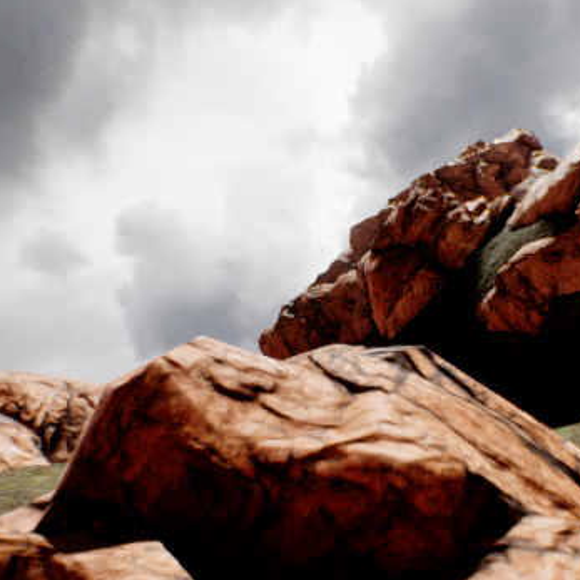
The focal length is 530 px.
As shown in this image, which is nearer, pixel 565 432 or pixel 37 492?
pixel 565 432

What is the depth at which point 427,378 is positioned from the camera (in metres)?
12.7

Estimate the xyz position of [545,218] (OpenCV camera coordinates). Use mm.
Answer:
(14932, -3925, 30664)

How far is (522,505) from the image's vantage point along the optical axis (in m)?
8.32

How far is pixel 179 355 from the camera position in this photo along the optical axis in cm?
974

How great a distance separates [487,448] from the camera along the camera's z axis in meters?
10.3

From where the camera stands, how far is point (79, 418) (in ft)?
252

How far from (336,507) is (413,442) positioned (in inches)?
72.4

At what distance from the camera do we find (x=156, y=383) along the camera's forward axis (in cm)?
894

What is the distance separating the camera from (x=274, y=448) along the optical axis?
830 centimetres

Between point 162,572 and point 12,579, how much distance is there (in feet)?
5.60

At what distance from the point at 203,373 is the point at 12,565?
4.12 meters

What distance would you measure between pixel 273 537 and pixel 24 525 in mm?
4252

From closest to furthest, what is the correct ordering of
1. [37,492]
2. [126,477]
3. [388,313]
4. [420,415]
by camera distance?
[126,477]
[420,415]
[37,492]
[388,313]

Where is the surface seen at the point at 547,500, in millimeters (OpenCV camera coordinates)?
(5153, 4253, 9833)

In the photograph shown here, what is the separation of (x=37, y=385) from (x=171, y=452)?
242 ft

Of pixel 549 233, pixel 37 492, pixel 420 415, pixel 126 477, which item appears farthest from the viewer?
pixel 37 492

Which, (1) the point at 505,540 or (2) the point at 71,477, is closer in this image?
(1) the point at 505,540

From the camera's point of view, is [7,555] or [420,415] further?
[420,415]

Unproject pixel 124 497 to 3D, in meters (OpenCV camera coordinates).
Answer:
(-2.60, 3.36, 8.38)

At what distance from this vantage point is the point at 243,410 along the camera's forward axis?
30.6ft

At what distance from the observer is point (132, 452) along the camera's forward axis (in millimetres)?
8406

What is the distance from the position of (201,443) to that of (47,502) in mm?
3109
